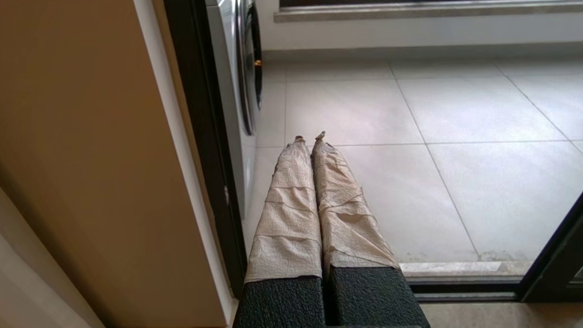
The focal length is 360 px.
Q1. Which is at a greater distance from the camera, the spot at pixel [84, 38] or the spot at pixel [511, 91]?
A1. the spot at pixel [511, 91]

Q2. What's the straight distance from the spot at pixel [511, 48] over to the spot at pixel [84, 38]?
A2. about 236 centimeters

Q3. i need the depth for the spot at pixel [529, 322]
A3. about 95 centimeters

Q4. Taking depth into account, what's the distance between the spot at pixel [81, 101] and the spot at pixel [477, 78]?
A4. about 202 centimeters

